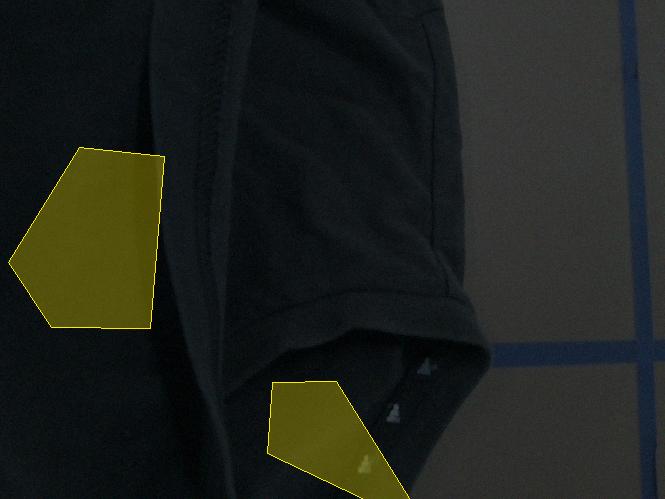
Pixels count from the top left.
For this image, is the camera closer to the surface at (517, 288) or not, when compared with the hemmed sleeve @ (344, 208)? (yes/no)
No
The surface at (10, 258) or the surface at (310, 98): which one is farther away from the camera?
surface at (310, 98)
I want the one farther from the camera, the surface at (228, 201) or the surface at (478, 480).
surface at (478, 480)
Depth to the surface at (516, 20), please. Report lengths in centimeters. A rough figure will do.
22
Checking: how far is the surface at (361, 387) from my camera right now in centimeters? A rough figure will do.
17
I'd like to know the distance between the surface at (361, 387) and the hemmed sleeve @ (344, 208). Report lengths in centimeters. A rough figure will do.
6
